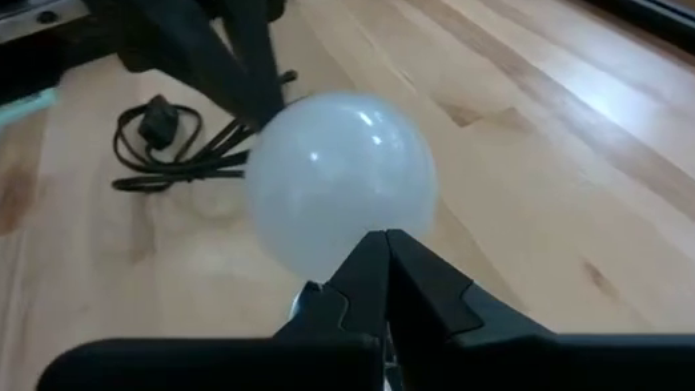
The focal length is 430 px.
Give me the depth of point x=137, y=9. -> 14.4 cm
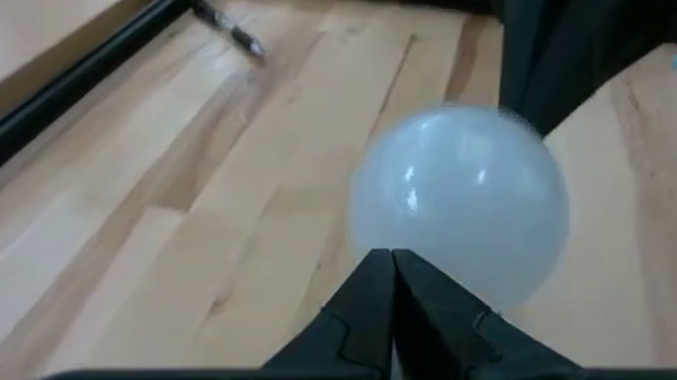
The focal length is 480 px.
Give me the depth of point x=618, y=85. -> 39.6 cm
